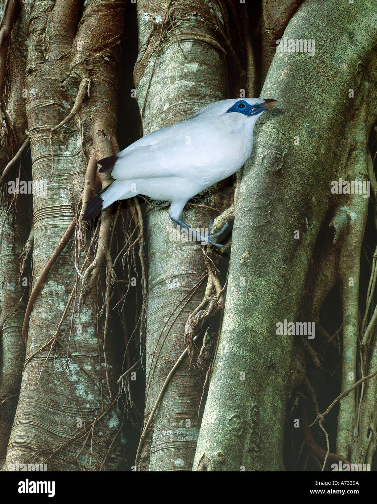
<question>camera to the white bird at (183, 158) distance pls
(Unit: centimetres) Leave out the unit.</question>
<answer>75.9</answer>
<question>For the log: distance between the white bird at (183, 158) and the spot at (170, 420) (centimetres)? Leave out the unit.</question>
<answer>28.1</answer>
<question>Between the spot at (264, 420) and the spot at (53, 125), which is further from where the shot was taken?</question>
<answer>spot at (53, 125)</answer>
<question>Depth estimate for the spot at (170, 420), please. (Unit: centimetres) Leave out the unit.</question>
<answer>73.6</answer>
